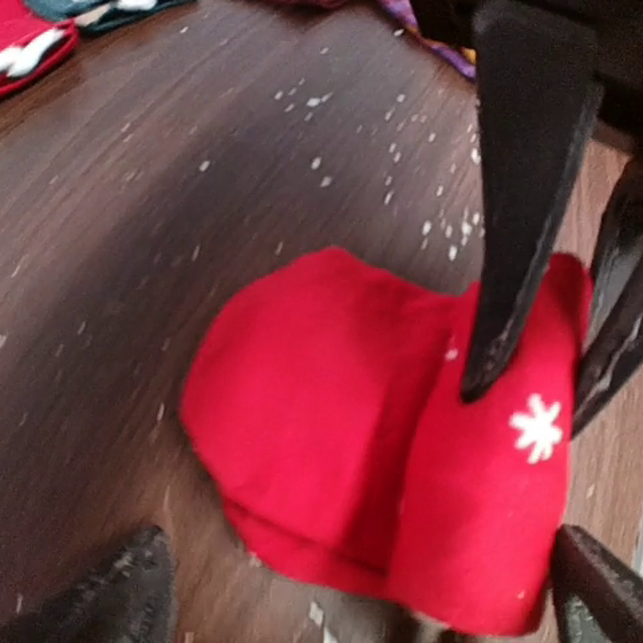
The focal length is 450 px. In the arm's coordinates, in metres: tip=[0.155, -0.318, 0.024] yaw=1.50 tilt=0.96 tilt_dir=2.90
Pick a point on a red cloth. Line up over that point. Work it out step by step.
Red cloth: pixel (366, 482)
Spot straight below the gripper: (354, 564)
Offset right in the picture ≈ 0.002 m
Offset up in the picture ≈ 0.020 m
Picture right, in the arm's axes = (cos(yaw), sin(yaw)) = (cos(1.50), sin(1.50)) = (0.071, 0.997)
Picture up, in the arm's axes = (-sin(yaw), cos(yaw)) = (-0.997, 0.071)
Move = offset right × picture right + offset up × picture up = 0.002 × (0.071, 0.997) + 0.020 × (-0.997, 0.071) = (-0.020, 0.003) m
Goal = tip + move = (0.155, -0.318) + (-0.020, 0.003) = (0.135, -0.315) m
Length of the move = √((-0.020)² + 0.003²) = 0.02022 m
Lined up before the move (within 0.02 m)? 0.02022 ≥ 0.02, so no
